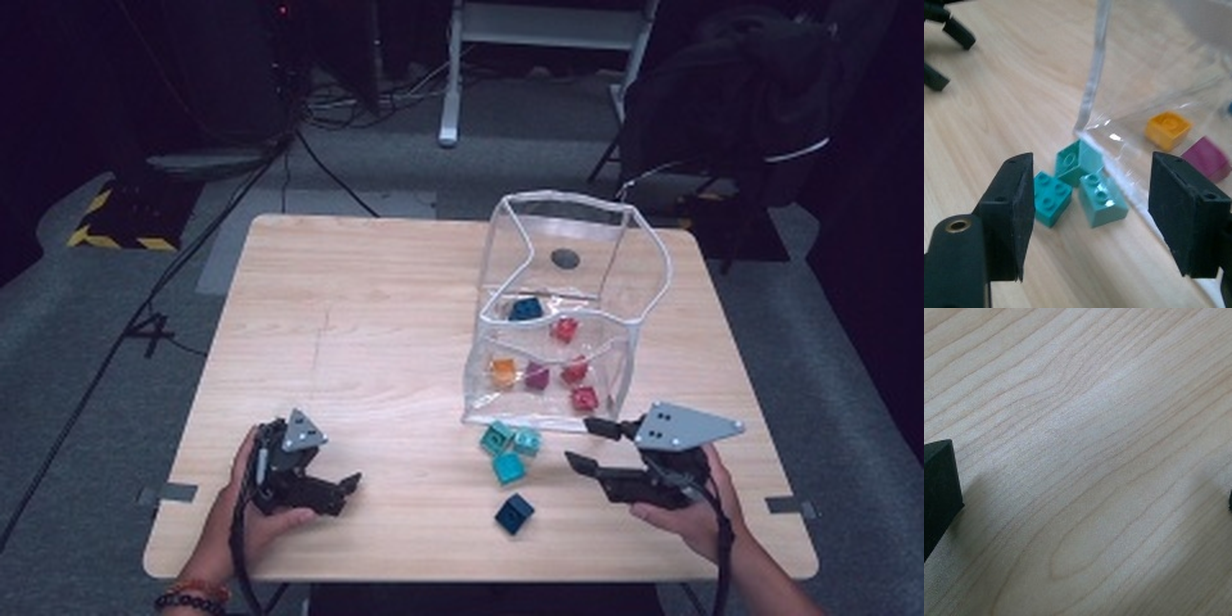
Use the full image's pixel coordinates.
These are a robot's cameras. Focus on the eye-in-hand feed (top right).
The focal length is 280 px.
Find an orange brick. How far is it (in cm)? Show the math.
Position in the image: (1168, 130)
Opposite edges: (1151, 117), (1180, 139)
Span in pixels = √((1180 - 1151)² + (139 - 117)²) = 36 px
Real span ≈ 3.5 cm
Distance = focal length × real span / span in pixels = 280 × 3.5 / 36 = 27.2 cm
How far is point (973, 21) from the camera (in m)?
0.44
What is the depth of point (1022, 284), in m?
0.19
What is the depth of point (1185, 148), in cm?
28.5
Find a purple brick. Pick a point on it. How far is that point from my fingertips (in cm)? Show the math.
Where the fingertips would meet: at (1092, 170), depth ≈ 11.2 cm
Purple brick: at (1209, 158), depth ≈ 24.4 cm
Ahead = object depth - fingertip depth = 24.4 - 11.2 = 13.2 cm
Right of the fingertips ≈ 11.4 cm
Down from the fingertips ≈ -0.3 cm
Total distance = √(ahead² + right² + down²) = √(13.2² + 11.4² + (-0.3)²) = 17.4 cm
